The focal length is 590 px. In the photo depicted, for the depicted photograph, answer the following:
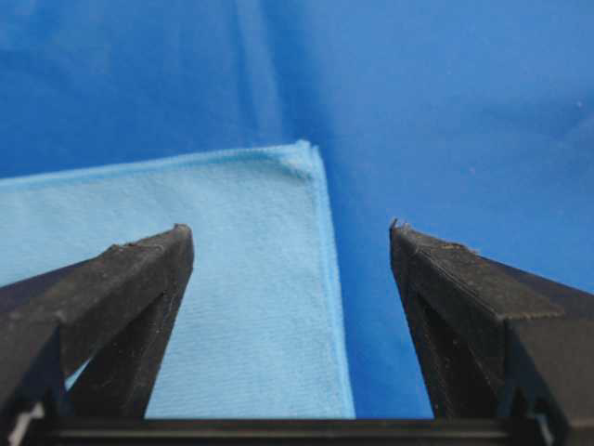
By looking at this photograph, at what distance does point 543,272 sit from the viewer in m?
0.23

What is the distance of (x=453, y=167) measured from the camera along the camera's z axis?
24.8 cm

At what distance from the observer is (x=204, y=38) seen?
10.90 inches

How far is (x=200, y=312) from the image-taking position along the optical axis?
23.6 cm

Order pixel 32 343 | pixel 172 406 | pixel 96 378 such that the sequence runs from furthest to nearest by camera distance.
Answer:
pixel 172 406 > pixel 96 378 > pixel 32 343

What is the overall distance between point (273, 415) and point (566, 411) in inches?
6.21

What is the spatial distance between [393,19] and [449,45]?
2.9 centimetres

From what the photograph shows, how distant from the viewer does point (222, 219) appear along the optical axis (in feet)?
0.81

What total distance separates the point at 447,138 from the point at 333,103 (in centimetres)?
5.2

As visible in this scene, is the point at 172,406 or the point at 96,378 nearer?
the point at 96,378

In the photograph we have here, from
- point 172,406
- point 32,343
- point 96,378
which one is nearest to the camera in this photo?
point 32,343

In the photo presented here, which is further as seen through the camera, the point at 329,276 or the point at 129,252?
the point at 329,276

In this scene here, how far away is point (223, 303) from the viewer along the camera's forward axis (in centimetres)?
23.7

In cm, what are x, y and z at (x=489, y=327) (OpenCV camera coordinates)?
(3.4, 1.8, 9.7)

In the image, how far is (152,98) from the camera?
26.8 centimetres

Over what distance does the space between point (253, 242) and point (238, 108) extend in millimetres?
63

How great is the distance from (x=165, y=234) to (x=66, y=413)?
0.204ft

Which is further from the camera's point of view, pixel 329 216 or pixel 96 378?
pixel 329 216

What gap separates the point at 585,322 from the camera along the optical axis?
0.09m

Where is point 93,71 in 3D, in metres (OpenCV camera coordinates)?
(-0.090, -0.069, 0.275)

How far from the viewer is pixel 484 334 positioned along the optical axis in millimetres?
99

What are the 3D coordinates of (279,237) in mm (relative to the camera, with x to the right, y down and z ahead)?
(-3, 8, 243)

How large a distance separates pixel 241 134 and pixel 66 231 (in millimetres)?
86
